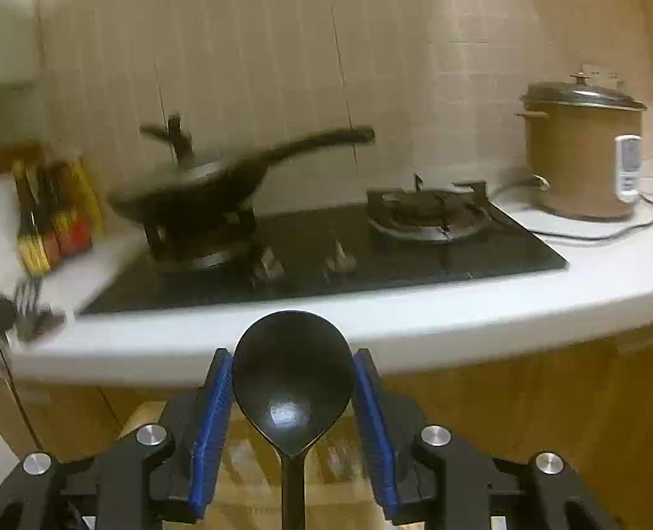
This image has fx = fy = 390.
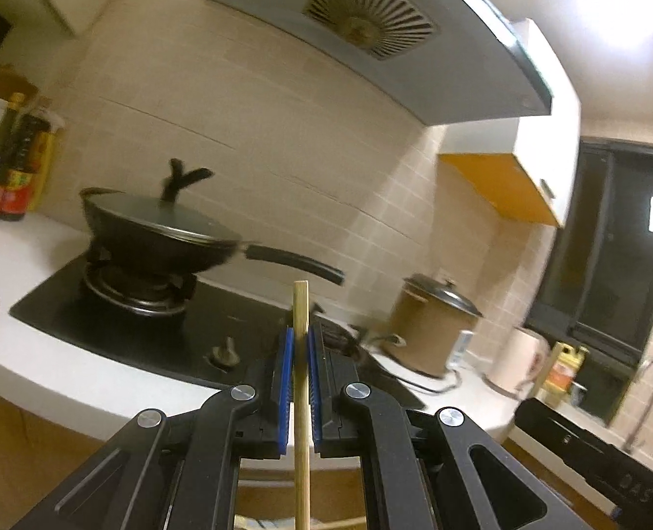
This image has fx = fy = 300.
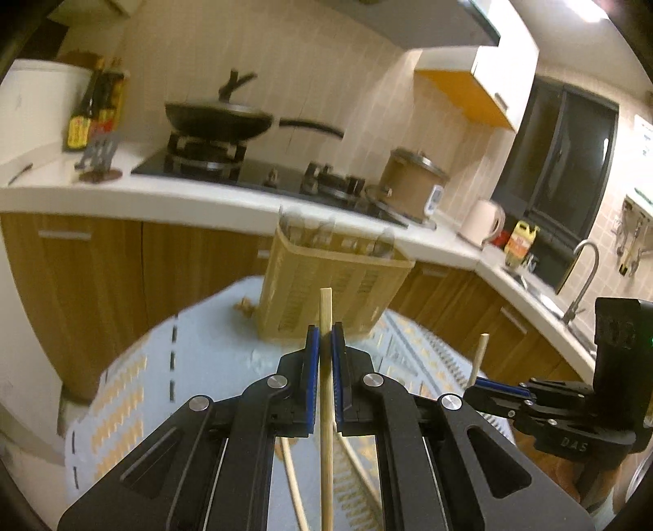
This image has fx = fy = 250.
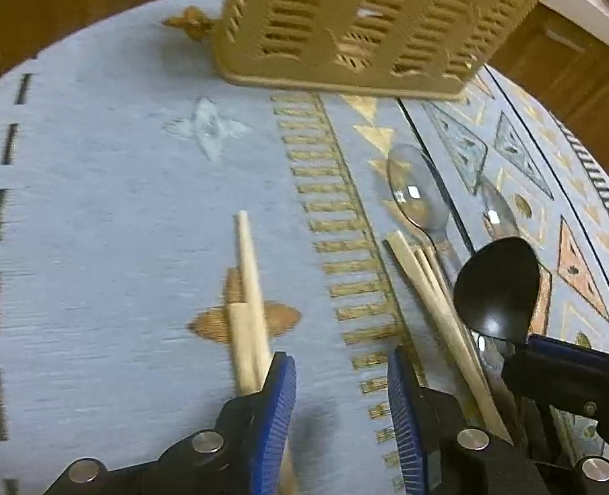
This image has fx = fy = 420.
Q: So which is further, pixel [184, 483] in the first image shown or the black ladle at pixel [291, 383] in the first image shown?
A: the black ladle at pixel [291, 383] in the first image shown
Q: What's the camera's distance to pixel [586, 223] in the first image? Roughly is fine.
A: 0.58 m
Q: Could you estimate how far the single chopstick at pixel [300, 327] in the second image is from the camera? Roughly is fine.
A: 0.12 m
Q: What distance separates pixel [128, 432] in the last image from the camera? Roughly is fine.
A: 0.12 m
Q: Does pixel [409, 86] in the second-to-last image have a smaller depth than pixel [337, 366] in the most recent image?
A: nope
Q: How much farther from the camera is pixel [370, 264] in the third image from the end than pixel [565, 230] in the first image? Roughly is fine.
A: 0.44 m
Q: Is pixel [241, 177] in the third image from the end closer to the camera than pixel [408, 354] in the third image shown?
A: nope
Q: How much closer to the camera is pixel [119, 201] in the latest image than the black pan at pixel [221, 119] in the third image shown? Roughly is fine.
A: 0.28 m
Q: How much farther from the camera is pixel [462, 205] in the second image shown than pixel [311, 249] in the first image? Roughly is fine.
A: 0.51 m
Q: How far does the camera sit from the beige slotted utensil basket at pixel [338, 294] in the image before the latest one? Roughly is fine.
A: 0.30 m
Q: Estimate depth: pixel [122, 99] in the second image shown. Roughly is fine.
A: 0.56 m
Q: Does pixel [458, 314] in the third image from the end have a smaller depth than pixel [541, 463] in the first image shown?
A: nope
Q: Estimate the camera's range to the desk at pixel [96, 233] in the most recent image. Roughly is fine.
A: 0.16 m
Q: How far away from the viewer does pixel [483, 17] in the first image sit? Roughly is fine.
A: 0.74 m
